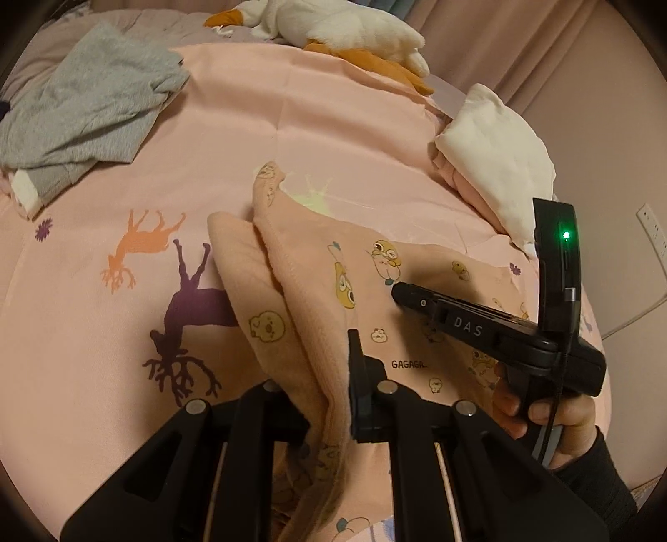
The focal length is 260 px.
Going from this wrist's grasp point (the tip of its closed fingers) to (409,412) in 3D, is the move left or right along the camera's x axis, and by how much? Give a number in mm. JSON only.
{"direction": "right", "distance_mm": 23}

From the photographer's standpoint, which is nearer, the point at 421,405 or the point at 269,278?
the point at 421,405

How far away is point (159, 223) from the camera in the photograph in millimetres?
168

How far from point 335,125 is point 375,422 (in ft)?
1.118

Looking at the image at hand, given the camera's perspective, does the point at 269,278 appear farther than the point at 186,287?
No

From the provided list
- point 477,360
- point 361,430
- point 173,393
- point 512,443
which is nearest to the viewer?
point 512,443

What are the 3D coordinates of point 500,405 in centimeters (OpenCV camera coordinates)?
(11.3, 9.0, 13.0)

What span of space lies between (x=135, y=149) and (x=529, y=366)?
36.6 centimetres

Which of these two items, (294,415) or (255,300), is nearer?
(294,415)

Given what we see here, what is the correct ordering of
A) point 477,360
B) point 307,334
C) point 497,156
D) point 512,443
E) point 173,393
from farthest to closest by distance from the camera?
point 497,156, point 477,360, point 173,393, point 307,334, point 512,443

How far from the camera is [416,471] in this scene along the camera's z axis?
0.045m

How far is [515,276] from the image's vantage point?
330 mm

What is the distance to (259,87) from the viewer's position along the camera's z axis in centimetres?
25.5

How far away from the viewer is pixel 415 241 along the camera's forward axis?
0.268m

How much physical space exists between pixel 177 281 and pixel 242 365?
2.92 inches

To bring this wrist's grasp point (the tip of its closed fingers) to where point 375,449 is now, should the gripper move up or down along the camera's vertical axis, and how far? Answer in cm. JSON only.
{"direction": "down", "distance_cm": 7.6}

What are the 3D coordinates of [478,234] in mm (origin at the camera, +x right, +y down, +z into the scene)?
(217, -57, 339)

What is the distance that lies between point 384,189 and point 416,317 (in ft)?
0.569

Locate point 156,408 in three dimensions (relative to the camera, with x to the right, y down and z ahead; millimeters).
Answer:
(-105, 80, 108)

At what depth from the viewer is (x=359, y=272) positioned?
0.646 ft

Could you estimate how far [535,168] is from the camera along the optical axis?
1.084ft

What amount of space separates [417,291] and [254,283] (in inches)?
4.56

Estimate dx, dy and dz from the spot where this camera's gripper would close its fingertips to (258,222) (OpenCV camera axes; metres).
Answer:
(-0.044, -0.064, 0.011)

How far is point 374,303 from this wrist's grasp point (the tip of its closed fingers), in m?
0.067

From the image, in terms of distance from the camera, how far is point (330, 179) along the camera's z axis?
0.895ft

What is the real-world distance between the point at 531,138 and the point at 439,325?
0.470 metres

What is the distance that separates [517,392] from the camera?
12.4 centimetres
